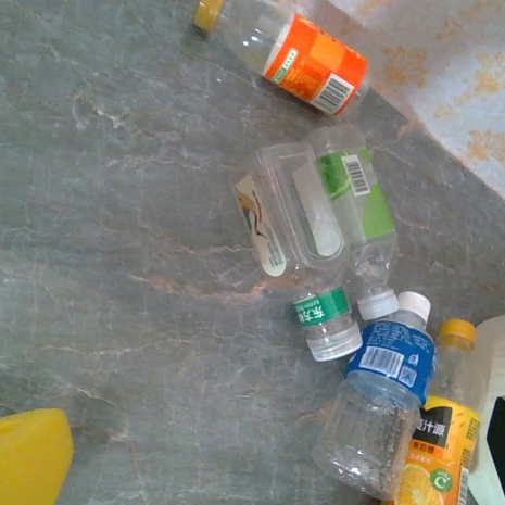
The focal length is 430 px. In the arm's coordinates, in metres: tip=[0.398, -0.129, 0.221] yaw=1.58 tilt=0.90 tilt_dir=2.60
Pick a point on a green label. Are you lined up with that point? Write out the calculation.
Green label: at (315, 310)
Where the gripper would land if it went straight down: (99, 399)
Error right in the image ≈ 0.136 m
Error up in the image ≈ 0.061 m
Image right, in the arm's axes = (cos(yaw), sin(yaw)) = (cos(1.58), sin(1.58)) = (-0.009, 1.000)
Image up, in the arm's axes = (-sin(yaw), cos(yaw)) = (-1.000, -0.009)
Move = error right × image right + error up × image up = 0.136 × (-0.009, 1.000) + 0.061 × (-1.000, -0.009) = (-0.062, 0.135) m
New position = tip + move = (0.398, -0.129) + (-0.062, 0.135) = (0.336, 0.006) m
Length of the move = √((-0.062)² + 0.135²) = 0.149 m
Lined up (within 0.02 m)? 0.149 ≥ 0.02, so no
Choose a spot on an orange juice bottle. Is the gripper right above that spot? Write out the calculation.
Orange juice bottle: at (433, 489)
Where the gripper would land if it went straight down: (99, 399)
Error right in the image ≈ 0.225 m
Error up in the image ≈ -0.067 m
Image right, in the arm's axes = (cos(yaw), sin(yaw)) = (cos(1.58), sin(1.58)) = (-0.009, 1.000)
Image up, in the arm's axes = (-sin(yaw), cos(yaw)) = (-1.000, -0.009)
Move = error right × image right + error up × image up = 0.225 × (-0.009, 1.000) + (-0.067) × (-1.000, -0.009) = (0.065, 0.226) m
New position = tip + move = (0.398, -0.129) + (0.065, 0.226) = (0.463, 0.097) m
Length of the move = √(0.065² + 0.226²) = 0.235 m
Lined up (within 0.02 m)? 0.235 ≥ 0.02, so no
